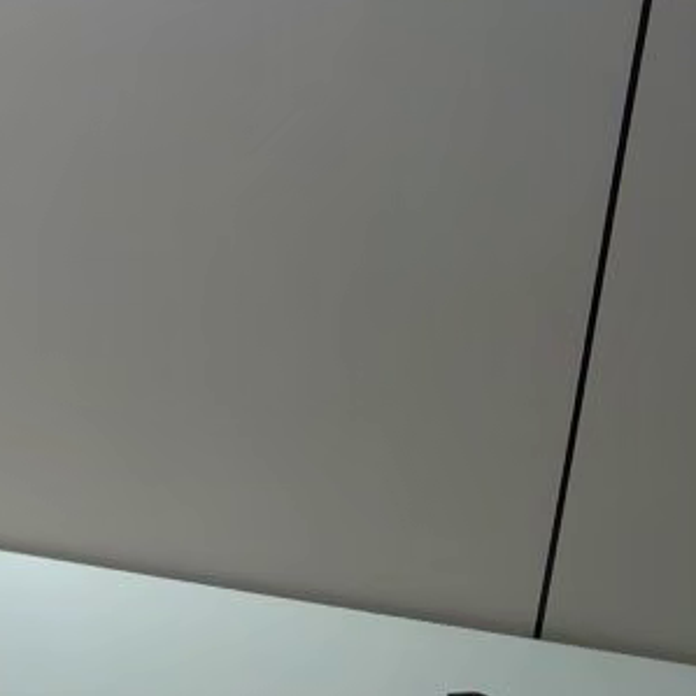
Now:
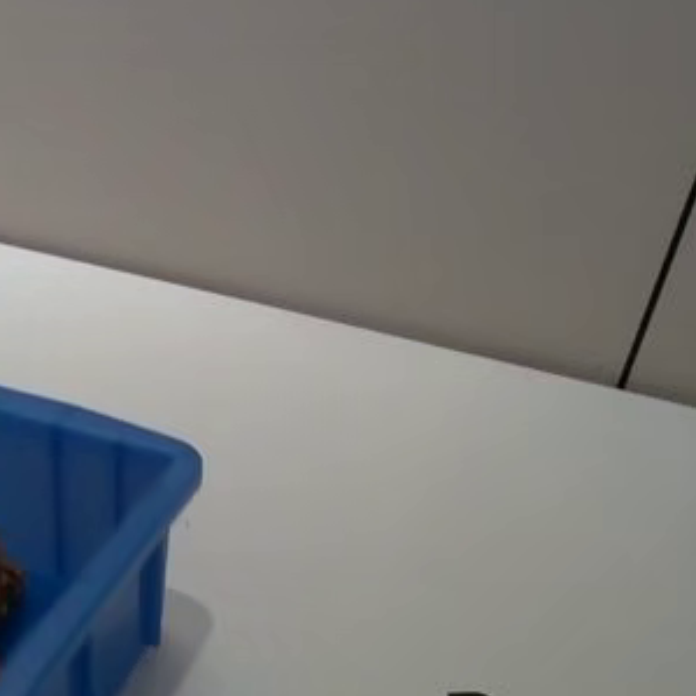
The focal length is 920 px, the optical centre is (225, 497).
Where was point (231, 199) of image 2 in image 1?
[176, 498]
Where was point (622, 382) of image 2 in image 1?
[537, 633]
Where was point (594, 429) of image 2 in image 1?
[513, 681]
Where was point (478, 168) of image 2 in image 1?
[382, 463]
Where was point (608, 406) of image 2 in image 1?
[525, 656]
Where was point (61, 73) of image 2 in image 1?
[23, 406]
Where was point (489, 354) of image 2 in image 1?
[417, 615]
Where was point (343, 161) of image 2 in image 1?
[268, 464]
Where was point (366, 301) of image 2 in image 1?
[303, 576]
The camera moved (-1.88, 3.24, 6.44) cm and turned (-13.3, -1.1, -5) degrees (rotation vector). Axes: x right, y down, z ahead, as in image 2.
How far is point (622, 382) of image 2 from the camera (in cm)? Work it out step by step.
Same point in image 1: (537, 633)
Lens distortion: small
Corrected for the turn = (537, 633) rotated by (13.3, 1.1, 5) degrees = (550, 446)
Shift in x = 550 − 622 = -72 px
Pixels from centre = 550 − 225 = 325 px
Depth = (focal length × move right − pixels from centre × move ahead) ÷ shift = (920 × (-1.88) − 325 × 6.44) ÷ (-72) = (-1729.6 − 2093) ÷ (-72) = -3822.6 ÷ (-72) = 53.1 cm
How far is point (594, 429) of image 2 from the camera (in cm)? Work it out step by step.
Same point in image 1: (513, 681)
Lens distortion: small
Corrected for the turn = (513, 681) rotated by (13.3, 1.1, 5) degrees = (518, 490)
Shift in x = 518 − 594 = -76 px
Pixels from centre = 518 − 225 = 293 px
Depth = (focal length × move right − pixels from centre × move ahead) ÷ shift = (920 × (-1.88) − 293 × 6.44) ÷ (-76) = (-1729.6 − 1886.92) ÷ (-76) = -3616.52 ÷ (-76) = 47.6 cm
